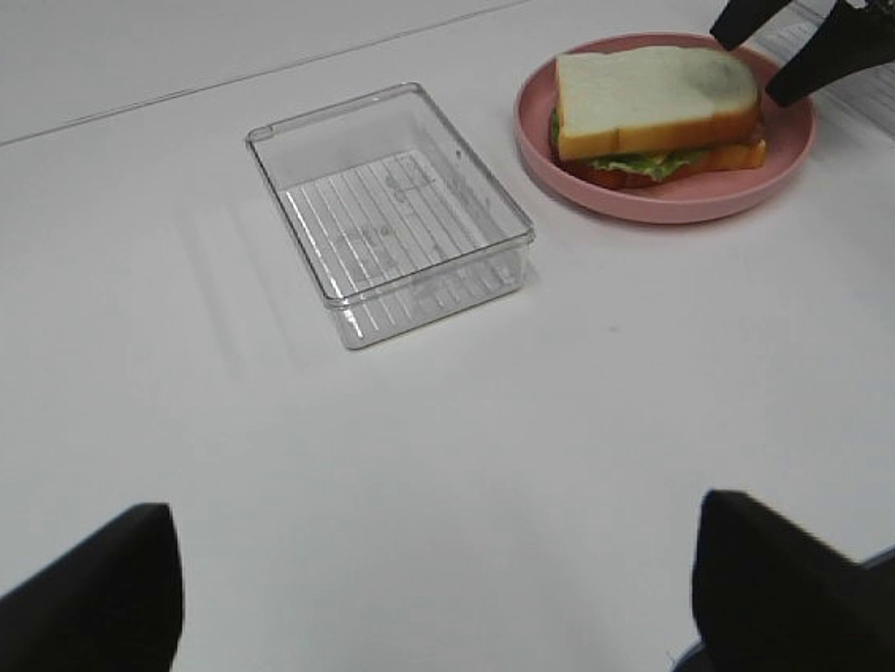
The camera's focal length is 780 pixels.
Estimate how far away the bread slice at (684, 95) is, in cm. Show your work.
Actual span ≈ 13.4 cm
Edge pixels: (559, 108), (757, 89)
Apparent span = sqrt((757 - 559)^2 + (108 - 89)^2) = 199 px
Distance = focal length * actual span / apparent span = 780 * 13.4 / 199 = 52.5 cm
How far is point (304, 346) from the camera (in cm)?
48.2
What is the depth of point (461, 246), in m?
0.531
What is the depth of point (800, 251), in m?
0.508
